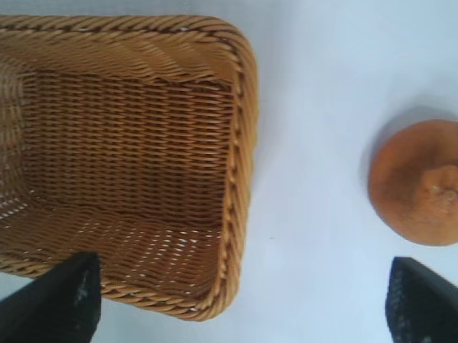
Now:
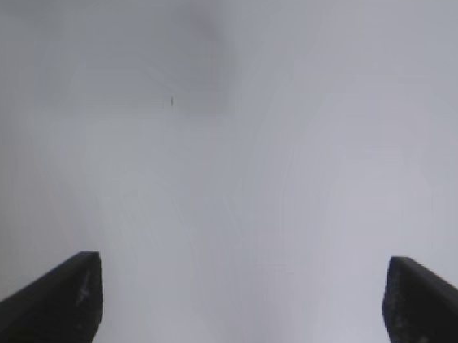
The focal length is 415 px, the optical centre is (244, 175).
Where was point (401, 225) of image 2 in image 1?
out of view
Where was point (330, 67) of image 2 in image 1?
out of view
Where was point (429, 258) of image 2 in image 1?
out of view
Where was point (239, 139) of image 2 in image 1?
hidden
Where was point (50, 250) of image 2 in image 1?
out of view
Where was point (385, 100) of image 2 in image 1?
out of view
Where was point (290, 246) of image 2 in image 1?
out of view
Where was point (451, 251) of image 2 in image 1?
out of view
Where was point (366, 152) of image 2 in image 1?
out of view
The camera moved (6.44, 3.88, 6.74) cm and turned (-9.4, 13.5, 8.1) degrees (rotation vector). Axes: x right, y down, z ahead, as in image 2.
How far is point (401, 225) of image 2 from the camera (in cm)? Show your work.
In image 1: out of view, so can't triangulate
Depth by eye ≈ 30.6 cm
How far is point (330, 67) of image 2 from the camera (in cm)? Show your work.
In image 1: out of view, so can't triangulate
Depth by eye ≈ 27.1 cm
